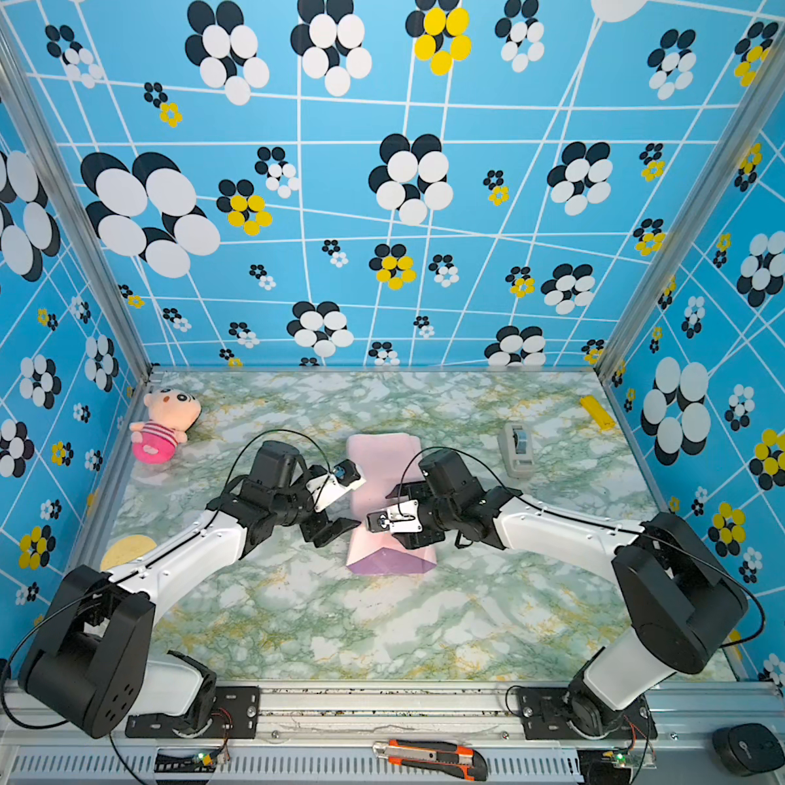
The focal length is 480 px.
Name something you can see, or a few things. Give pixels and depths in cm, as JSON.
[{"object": "pink plush doll toy", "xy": [171, 413], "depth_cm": 105.6}, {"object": "black computer mouse", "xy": [746, 750], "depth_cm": 69.4}, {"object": "yellow tape piece", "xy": [602, 417], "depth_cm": 111.8}]
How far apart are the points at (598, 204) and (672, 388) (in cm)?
41.3
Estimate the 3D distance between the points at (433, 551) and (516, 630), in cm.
19.1
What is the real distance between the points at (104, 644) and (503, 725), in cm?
62.6
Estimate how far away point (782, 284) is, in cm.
76.6
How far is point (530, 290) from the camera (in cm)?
110.2
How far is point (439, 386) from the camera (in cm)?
119.8
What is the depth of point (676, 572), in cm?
51.9
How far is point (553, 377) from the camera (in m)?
1.22
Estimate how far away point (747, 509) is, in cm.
82.9
